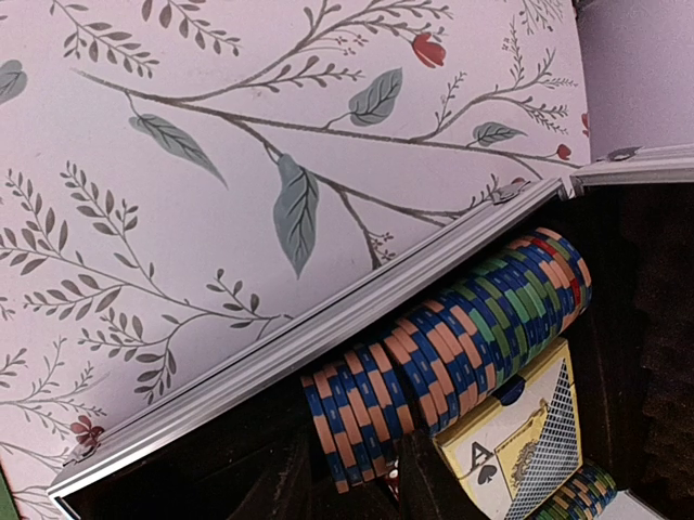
Checking: how far is the open case at pixel (326, 330) from my camera right now?
9.9 cm
Do you think the poker chips at pixel (455, 337) or the boxed deck at pixel (521, 444) is closer to the camera?
the poker chips
What's the straight distance from pixel (129, 479) over to pixel (79, 299)?
6.3 cm
Say how far the open case at pixel (326, 330) is from the poker chips at pixel (455, 337).
3.6 cm
How far away from the viewer does pixel (79, 299) sit?
10.2 cm
Give me the range from the camera to pixel (377, 290).
10.7 cm
hey which is further back, pixel (128, 72) or pixel (628, 86)
pixel (628, 86)
What depth would a depth sensor at the camera report for pixel (88, 132)?
9.9 cm
